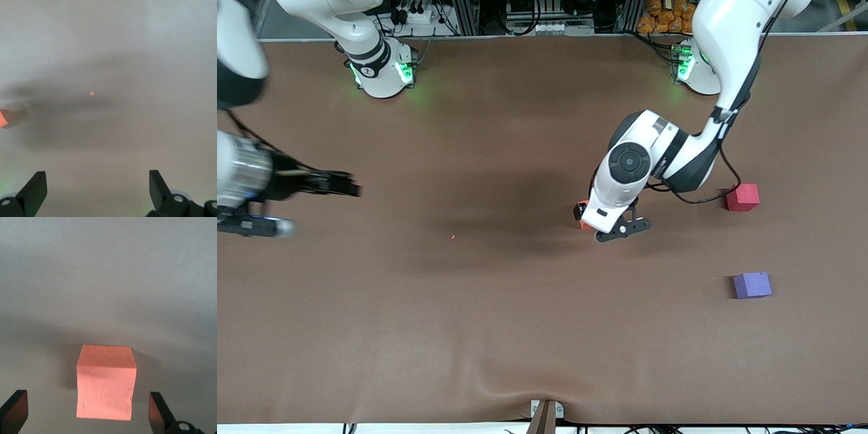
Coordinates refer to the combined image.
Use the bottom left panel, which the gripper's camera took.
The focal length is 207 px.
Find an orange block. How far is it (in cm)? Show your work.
Pixel: (105, 382)
Edge pixels: (103, 418), (107, 346)
Apparent size = √((107 − 103)² + (418 − 346)²) = 72 px
True size ≈ 8.0 cm
Depth = focal length × true size / apparent size = 207 × 8.0 / 72 = 23.0 cm
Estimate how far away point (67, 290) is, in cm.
24.0
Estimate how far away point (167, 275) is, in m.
0.23
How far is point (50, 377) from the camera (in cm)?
27.2
